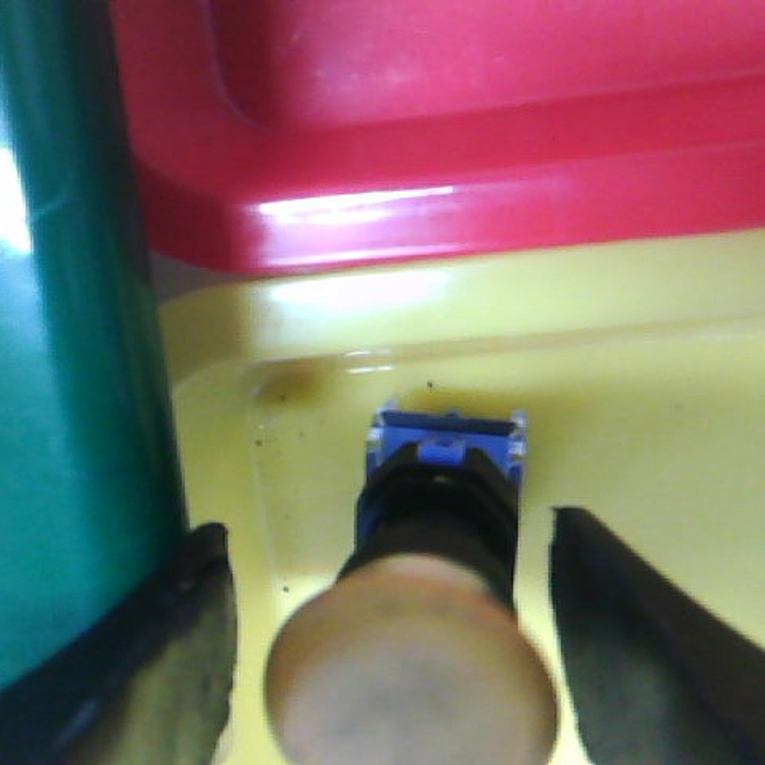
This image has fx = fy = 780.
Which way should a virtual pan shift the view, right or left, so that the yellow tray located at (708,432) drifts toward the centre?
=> Right.
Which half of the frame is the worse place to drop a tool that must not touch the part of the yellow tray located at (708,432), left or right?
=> Right.
